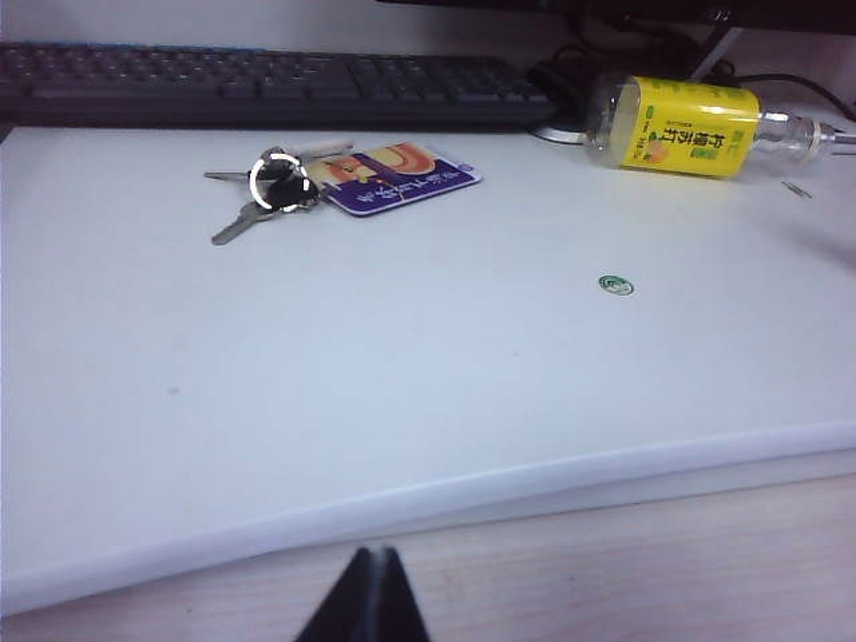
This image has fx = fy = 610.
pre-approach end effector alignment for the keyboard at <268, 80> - 12 cm left, 2 cm up
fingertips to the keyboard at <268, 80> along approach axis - 40 cm
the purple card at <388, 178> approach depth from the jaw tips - 31 cm
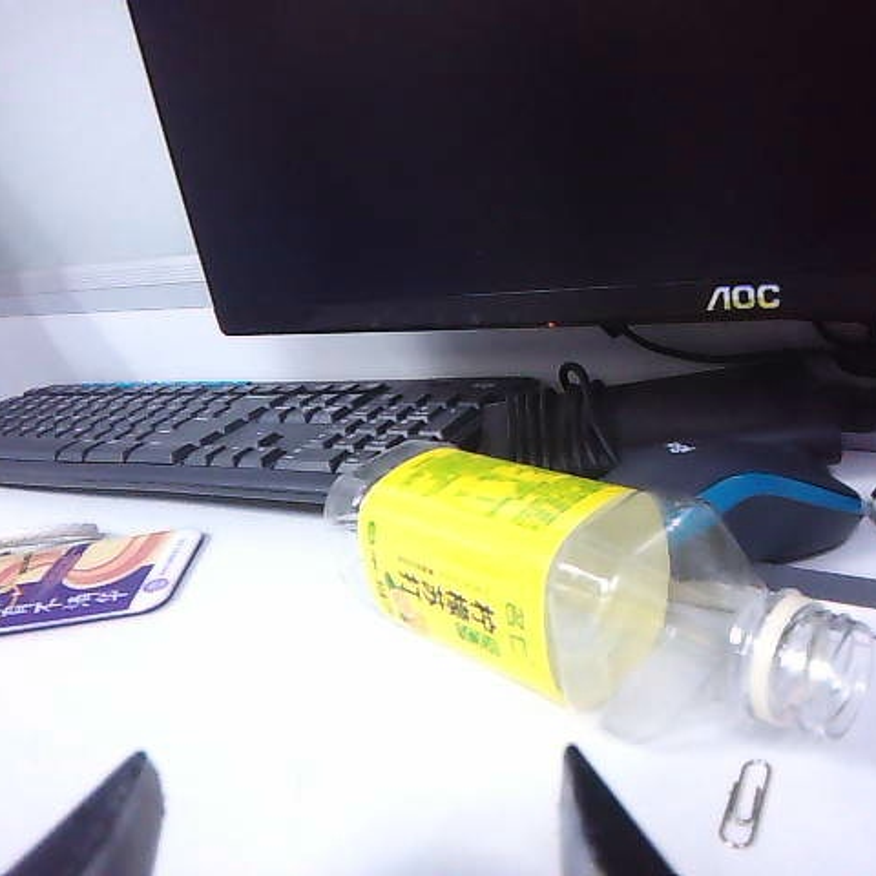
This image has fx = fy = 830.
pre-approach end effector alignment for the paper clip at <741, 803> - 8 cm right, 10 cm down
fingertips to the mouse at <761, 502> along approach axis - 16 cm
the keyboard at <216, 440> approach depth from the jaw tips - 33 cm
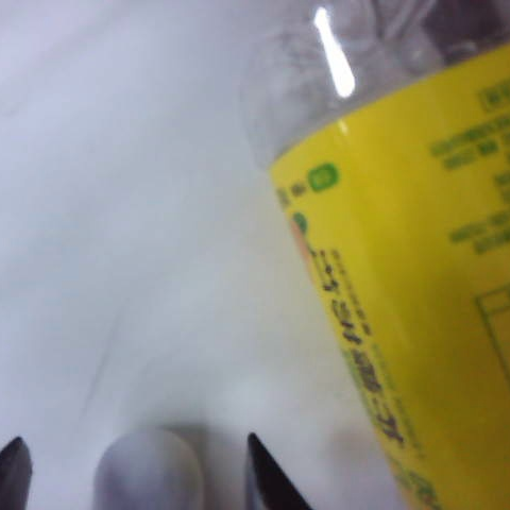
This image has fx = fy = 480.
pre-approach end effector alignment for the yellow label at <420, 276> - 5 cm right, 4 cm up
